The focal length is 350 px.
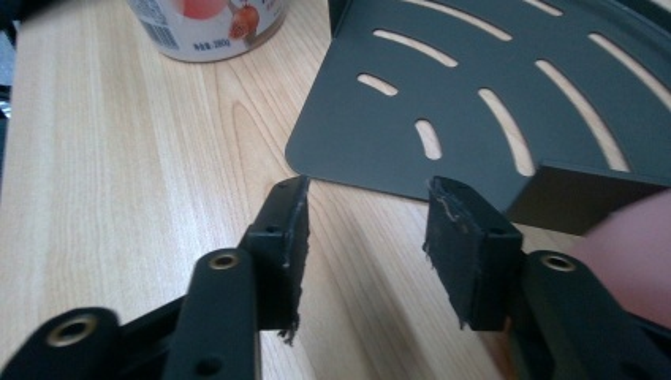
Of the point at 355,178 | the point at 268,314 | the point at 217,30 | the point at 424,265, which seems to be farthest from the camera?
the point at 217,30

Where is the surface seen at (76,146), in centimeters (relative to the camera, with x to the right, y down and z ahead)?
(-14.0, -2.3, 18.5)

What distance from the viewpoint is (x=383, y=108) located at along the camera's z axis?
0.181 metres

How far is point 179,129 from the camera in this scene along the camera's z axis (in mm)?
185

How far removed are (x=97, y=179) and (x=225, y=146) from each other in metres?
0.066

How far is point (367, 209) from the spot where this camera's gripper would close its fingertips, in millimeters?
41

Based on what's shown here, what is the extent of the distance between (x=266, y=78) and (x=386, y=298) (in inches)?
5.50

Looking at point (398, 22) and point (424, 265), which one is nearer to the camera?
point (424, 265)

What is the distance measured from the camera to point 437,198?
9.3 cm

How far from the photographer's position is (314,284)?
13.8 cm

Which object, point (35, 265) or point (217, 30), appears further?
point (217, 30)

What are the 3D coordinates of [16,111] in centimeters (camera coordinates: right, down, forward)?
(-18.8, -4.6, 20.2)

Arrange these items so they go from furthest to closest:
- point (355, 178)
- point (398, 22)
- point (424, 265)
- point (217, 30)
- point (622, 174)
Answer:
point (398, 22)
point (217, 30)
point (355, 178)
point (424, 265)
point (622, 174)

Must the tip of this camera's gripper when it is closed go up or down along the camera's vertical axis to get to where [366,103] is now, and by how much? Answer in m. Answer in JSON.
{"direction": "up", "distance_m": 0.052}

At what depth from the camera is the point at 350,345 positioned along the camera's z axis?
12.5 cm

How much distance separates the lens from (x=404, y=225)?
0.485ft

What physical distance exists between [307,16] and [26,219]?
0.194 m

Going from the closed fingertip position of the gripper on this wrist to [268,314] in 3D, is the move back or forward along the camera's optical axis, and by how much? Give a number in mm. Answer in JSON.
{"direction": "back", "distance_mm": 35}

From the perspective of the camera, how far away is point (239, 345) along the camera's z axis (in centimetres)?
5.0

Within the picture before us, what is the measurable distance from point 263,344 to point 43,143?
0.168m

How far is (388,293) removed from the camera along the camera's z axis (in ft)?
0.440

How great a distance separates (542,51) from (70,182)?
0.862ft

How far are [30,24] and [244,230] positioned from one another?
0.803 feet

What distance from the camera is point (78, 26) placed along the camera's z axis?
24.2 centimetres

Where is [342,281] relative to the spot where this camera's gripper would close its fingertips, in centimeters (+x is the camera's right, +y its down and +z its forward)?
(-0.6, 3.0, 2.6)

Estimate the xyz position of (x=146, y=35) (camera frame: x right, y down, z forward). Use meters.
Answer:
(-0.127, -0.104, 0.230)
